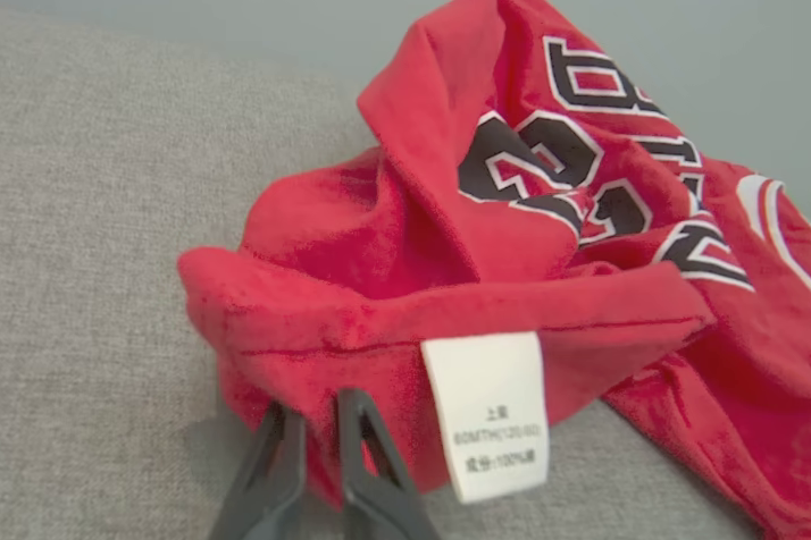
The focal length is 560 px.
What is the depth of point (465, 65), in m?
0.165
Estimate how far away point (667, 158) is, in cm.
23.0
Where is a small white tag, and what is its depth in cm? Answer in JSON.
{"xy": [484, 370], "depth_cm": 10.5}
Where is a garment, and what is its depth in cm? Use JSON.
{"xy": [403, 234], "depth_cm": 13.2}
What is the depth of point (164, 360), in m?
0.144
